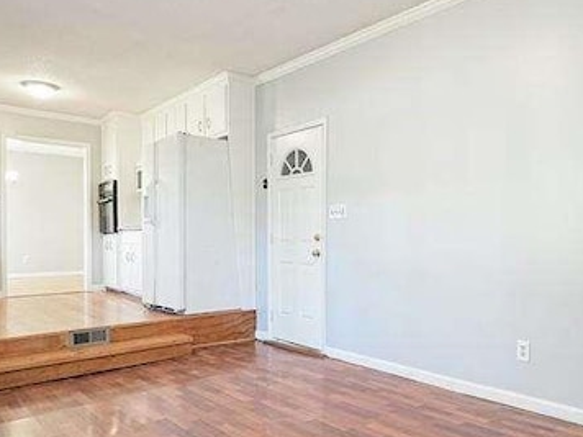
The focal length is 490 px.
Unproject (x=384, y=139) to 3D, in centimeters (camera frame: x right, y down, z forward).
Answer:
(76, -63, 395)

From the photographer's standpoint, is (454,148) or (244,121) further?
(244,121)

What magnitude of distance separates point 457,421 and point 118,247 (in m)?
5.75

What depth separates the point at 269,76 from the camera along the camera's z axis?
17.4 ft

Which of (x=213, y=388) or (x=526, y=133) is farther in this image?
(x=213, y=388)

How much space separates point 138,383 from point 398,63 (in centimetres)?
318

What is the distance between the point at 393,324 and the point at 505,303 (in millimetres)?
1029

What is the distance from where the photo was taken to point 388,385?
3.51m

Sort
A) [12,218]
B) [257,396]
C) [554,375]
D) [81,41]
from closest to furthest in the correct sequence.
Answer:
[554,375], [257,396], [81,41], [12,218]

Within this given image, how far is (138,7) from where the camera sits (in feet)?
13.0

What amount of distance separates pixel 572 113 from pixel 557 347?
138 centimetres

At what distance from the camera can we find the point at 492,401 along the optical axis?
303 centimetres

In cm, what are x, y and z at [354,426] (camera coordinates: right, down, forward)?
(37, 120, 275)

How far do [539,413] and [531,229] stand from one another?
3.71 feet

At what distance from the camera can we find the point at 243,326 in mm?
5297

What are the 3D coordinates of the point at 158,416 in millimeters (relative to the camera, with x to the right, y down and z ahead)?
(-801, 1221, 3089)

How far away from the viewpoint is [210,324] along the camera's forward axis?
16.7 ft

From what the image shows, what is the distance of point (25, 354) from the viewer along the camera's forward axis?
13.7 feet

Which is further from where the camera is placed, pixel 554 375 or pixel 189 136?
pixel 189 136

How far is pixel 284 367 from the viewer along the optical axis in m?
4.13

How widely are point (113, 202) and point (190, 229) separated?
8.54 ft

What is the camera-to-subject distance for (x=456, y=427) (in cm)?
265

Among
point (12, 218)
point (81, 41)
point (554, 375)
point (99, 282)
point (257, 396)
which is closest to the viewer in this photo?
point (554, 375)
